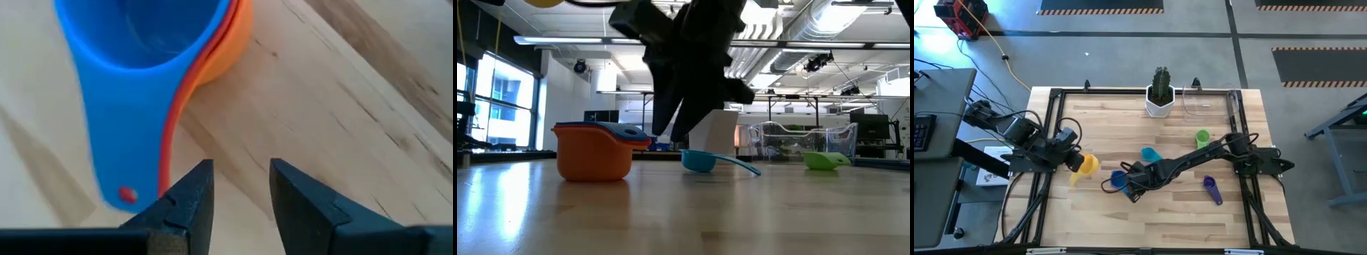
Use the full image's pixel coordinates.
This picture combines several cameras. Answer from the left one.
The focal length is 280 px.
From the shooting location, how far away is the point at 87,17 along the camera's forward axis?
0.118m

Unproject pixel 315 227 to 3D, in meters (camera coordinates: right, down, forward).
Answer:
(0.022, 0.024, 0.068)

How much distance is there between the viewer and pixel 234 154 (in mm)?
162

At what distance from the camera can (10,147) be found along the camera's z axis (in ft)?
0.639

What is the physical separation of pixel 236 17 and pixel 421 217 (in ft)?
0.449

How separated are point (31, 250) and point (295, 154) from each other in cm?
13.6

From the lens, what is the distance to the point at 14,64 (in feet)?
0.619

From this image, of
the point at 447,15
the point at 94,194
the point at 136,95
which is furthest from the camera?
the point at 94,194

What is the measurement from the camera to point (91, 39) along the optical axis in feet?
0.373

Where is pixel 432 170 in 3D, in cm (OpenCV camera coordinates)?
(10.4, 2.2, 14.2)

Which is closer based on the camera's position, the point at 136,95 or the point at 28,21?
the point at 136,95

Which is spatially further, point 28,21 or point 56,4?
point 28,21

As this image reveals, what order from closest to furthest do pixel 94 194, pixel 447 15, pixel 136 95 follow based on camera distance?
1. pixel 136 95
2. pixel 447 15
3. pixel 94 194

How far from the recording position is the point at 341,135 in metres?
0.149

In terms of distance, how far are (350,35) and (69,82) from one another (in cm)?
17.4

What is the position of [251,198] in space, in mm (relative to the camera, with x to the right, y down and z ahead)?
(14, 41, 162)

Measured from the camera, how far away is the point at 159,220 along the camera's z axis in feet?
0.196

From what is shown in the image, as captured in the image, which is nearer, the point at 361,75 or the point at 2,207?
the point at 361,75

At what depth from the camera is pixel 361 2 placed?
142 mm

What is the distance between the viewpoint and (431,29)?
0.137m

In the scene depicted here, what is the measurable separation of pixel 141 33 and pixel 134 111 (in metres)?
0.061

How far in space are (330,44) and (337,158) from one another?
6.1 centimetres

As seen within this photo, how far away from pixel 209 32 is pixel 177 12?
6.6cm
